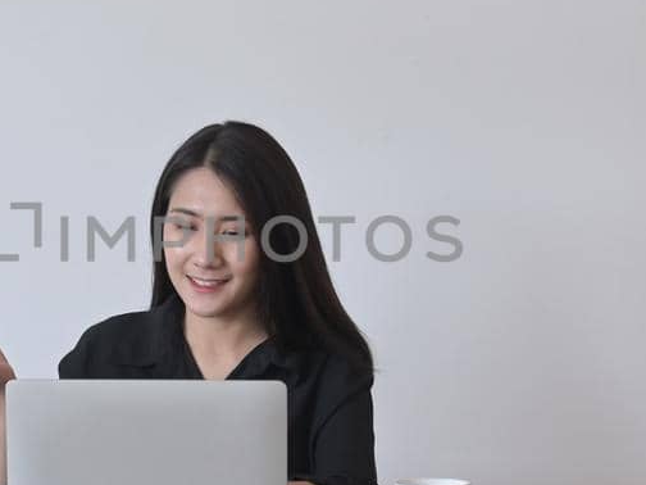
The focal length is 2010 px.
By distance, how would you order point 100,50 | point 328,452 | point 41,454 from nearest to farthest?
1. point 41,454
2. point 328,452
3. point 100,50

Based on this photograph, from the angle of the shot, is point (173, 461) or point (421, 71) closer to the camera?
point (173, 461)

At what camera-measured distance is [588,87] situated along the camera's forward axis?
3962 millimetres

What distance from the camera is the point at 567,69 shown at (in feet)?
13.0

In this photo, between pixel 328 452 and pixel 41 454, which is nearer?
pixel 41 454

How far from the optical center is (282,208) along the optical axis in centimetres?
319

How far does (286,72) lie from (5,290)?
0.70m

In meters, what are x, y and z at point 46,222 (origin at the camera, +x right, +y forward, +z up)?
(-0.54, 3.93, 0.04)

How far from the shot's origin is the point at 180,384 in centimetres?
252

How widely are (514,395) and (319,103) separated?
0.69 m

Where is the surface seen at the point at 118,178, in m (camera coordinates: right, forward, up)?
(-0.40, 3.94, 0.12)

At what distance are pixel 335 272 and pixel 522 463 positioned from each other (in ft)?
1.73

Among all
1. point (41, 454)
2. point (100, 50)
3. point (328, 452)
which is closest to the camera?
point (41, 454)

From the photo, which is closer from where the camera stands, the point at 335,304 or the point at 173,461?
the point at 173,461

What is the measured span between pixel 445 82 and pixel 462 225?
0.28 metres

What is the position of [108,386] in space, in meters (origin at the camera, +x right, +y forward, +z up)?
(-0.27, 2.48, -0.18)

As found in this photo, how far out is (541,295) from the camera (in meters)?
3.99

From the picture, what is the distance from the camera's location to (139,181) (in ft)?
12.9

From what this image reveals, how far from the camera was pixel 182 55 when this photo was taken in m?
3.92

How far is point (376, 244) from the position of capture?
3974 millimetres

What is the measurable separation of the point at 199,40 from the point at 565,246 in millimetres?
821

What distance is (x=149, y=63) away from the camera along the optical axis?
3.92 metres

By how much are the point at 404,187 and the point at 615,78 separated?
0.46 meters
